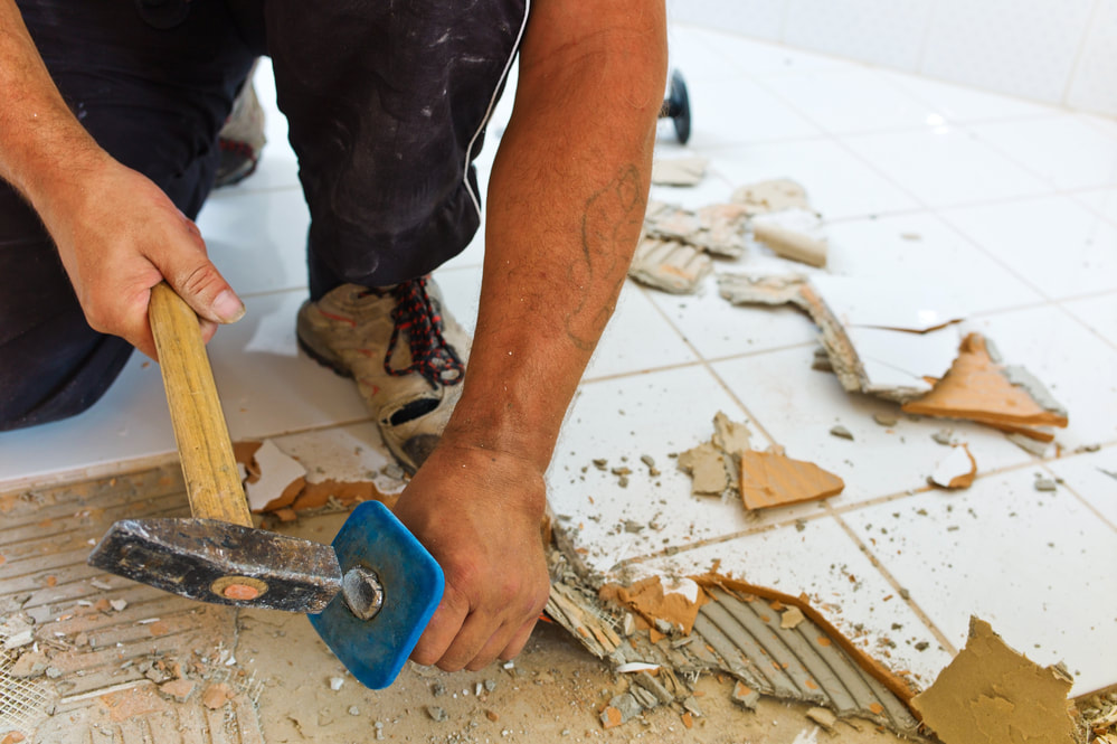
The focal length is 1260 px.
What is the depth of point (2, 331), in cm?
81.4
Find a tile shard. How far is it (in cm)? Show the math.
Pixel: (749, 651)
Edge pixels: (548, 604), (910, 691)
Span in pixels = sqrt((910 - 548)**2 + (691 - 604)**2) = 372 px
Physical span ~ 22.4 cm
Distance from the camera = focal length * physical span / span in pixels = 1260 * 22.4 / 372 = 75.9 cm
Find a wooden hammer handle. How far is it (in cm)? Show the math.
Pixel: (197, 412)
Edge pixels: (161, 284), (226, 519)
Span in pixels = sqrt((226 - 161)**2 + (519 - 284)**2) = 244 px
Physical span ~ 12.8 cm
Distance from the camera = focal length * physical span / span in pixels = 1260 * 12.8 / 244 = 66.1 cm
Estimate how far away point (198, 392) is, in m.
0.666
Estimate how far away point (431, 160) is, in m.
0.753
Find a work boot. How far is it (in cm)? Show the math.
Pixel: (394, 358)
Edge pixels: (342, 284), (443, 427)
Span in pixels = sqrt((443 - 342)**2 + (427 - 284)**2) = 175 px
Physical span ~ 12.5 cm
Distance from the camera = focal length * physical span / span in pixels = 1260 * 12.5 / 175 = 90.0 cm
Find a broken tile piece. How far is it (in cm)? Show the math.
Pixel: (986, 395)
Edge pixels: (940, 379), (1067, 423)
Span in pixels = sqrt((1067 - 940)**2 + (423 - 379)**2) = 134 px
Physical span ~ 10.0 cm
Distance from the camera = focal length * physical span / span in pixels = 1260 * 10.0 / 134 = 94.0 cm
